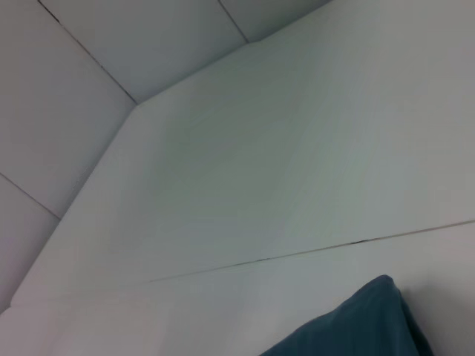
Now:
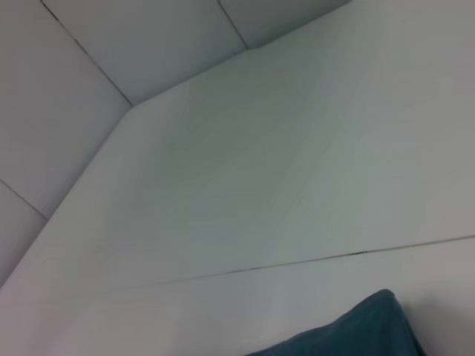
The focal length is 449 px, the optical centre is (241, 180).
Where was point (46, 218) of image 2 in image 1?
[58, 218]
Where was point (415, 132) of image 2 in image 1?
[412, 121]
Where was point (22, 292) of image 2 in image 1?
[38, 291]
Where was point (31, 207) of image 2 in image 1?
[42, 207]
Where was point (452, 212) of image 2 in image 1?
[449, 198]
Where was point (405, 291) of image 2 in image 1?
[405, 276]
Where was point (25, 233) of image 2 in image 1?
[38, 233]
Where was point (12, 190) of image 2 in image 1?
[23, 191]
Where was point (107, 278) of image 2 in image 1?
[119, 274]
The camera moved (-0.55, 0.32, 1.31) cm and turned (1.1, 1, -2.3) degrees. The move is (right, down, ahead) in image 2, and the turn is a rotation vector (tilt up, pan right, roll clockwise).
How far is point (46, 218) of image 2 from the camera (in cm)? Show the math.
In image 1: (58, 218)
Lens distortion: small
Without the rotation = (58, 218) rotated by (-1.1, -1, 2.3) degrees = (47, 219)
Parallax in x = 47 − 46 = 1 px, too small to triangulate
Depth ≈ 98.3 cm
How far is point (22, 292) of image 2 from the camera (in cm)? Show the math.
In image 1: (38, 291)
Lens distortion: small
Without the rotation = (38, 291) rotated by (-1.1, -1, 2.3) degrees = (23, 293)
Parallax in x = 23 − 22 = 1 px, too small to triangulate
Depth ≈ 78.1 cm
